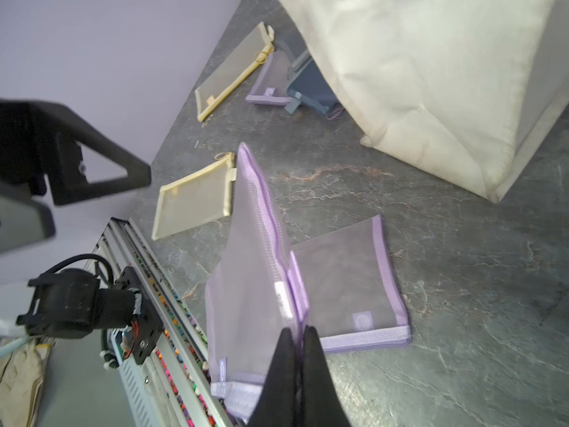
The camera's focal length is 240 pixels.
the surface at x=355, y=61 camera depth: 0.188 metres
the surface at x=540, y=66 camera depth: 0.115 metres
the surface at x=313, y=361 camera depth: 0.074 metres
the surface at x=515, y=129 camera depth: 0.143 metres
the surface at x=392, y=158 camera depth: 0.272 metres
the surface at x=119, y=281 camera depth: 0.523 metres
